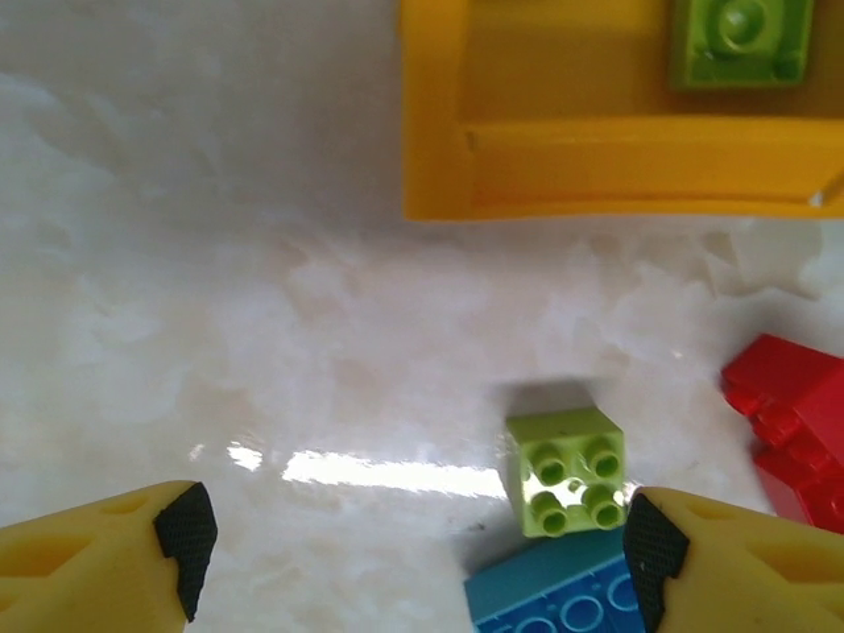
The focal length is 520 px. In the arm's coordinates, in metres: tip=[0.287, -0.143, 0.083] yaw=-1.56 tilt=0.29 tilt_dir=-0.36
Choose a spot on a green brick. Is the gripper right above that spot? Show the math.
Green brick: pixel (740, 40)
Going straight down, the gripper lands at: (393, 387)
Offset right in the picture ≈ 0.091 m
Offset up in the picture ≈ 0.099 m
Picture right, in the arm's axes = (cos(yaw), sin(yaw)) = (cos(-1.56), sin(-1.56)) = (0.011, -1.000)
Picture up, in the arm's axes = (-sin(yaw), cos(yaw)) = (1.000, 0.011)
Move = offset right × picture right + offset up × picture up = 0.091 × (0.011, -1.000) + 0.099 × (1.000, 0.011) = (0.100, -0.090) m
Goal = tip + move = (0.287, -0.143) + (0.100, -0.090) = (0.387, -0.233) m
Distance to move = √(0.100² + (-0.090)²) = 0.135 m
Lined up (within 0.02 m)? 0.135 ≥ 0.02, so no
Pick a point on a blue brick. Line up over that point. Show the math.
Blue brick: pixel (561, 599)
Going straight down, the gripper lands at: (393, 387)
Offset right in the picture ≈ 0.051 m
Offset up in the picture ≈ -0.064 m
Picture right, in the arm's axes = (cos(yaw), sin(yaw)) = (cos(-1.56), sin(-1.56)) = (0.011, -1.000)
Picture up, in the arm's axes = (-sin(yaw), cos(yaw)) = (1.000, 0.011)
Move = offset right × picture right + offset up × picture up = 0.051 × (0.011, -1.000) + (-0.064) × (1.000, 0.011) = (-0.063, -0.052) m
Goal = tip + move = (0.287, -0.143) + (-0.063, -0.052) = (0.224, -0.195) m
Distance to move = √((-0.063)² + (-0.052)²) = 0.082 m
Lined up already (within 0.02 m)? 0.082 ≥ 0.02, so no
